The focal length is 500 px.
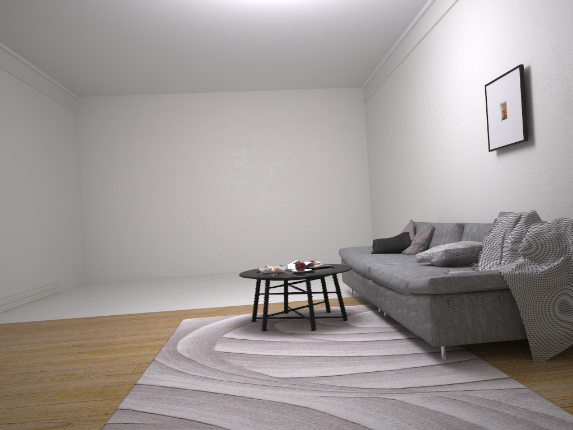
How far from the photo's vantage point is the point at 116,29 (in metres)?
5.79

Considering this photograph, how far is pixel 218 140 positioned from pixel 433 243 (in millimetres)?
5158

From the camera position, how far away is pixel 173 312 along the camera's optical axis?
16.5 ft

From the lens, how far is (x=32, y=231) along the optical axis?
6.61 m

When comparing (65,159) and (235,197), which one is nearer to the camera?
(65,159)

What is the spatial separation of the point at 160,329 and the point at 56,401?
1.65 m

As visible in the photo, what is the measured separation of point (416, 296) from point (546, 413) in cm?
110

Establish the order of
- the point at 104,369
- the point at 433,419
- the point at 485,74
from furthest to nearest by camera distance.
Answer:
the point at 485,74 → the point at 104,369 → the point at 433,419

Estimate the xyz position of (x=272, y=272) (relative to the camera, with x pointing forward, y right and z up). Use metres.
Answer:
(4.13, -0.28, -0.47)

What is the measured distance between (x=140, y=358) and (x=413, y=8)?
472cm

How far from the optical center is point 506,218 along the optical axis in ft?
10.7

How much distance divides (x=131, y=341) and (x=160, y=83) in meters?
5.39

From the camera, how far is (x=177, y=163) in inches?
344

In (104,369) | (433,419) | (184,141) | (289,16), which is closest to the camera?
(433,419)

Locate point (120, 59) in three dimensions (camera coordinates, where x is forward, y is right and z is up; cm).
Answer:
(683, -257, 215)

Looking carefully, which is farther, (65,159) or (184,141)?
(184,141)

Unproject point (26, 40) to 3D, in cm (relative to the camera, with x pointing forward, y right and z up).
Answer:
(596, -337, 210)

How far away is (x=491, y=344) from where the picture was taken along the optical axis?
315 cm

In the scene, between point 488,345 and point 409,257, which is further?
point 409,257

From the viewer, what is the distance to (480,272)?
2798 millimetres

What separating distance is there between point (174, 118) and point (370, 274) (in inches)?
230

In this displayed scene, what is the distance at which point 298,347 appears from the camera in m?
3.31

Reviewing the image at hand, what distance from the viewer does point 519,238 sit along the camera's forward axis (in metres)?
3.02
